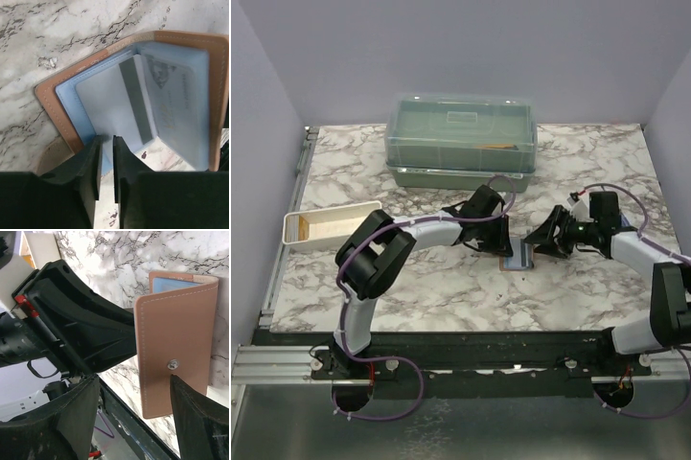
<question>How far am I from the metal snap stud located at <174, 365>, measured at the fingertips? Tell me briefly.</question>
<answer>The metal snap stud located at <174, 365> lies roughly 0.031 m from the fingertips.</answer>
